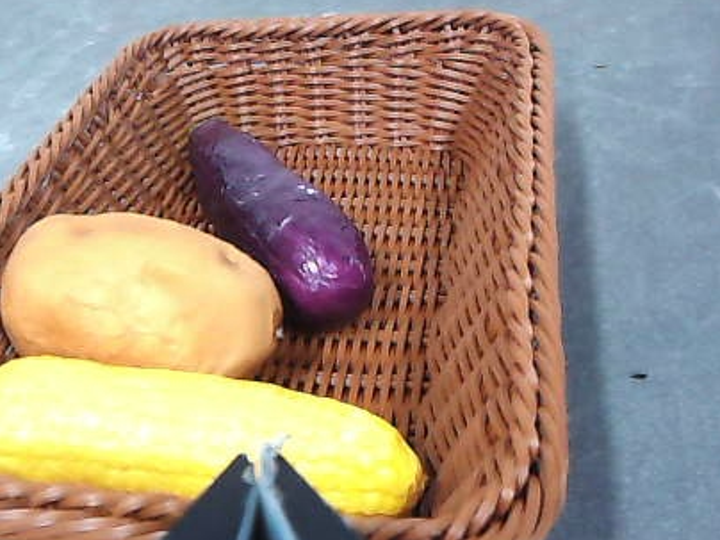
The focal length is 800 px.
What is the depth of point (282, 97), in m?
0.387
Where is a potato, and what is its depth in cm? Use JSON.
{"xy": [118, 289], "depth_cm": 23.6}
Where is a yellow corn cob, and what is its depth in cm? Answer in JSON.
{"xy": [47, 419], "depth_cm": 21.6}
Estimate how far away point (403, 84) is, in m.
0.374
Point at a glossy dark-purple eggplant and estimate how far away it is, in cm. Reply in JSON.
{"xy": [257, 202], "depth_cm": 28.9}
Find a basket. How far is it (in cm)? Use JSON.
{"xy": [416, 116], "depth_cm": 37.9}
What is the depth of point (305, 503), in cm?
10.9
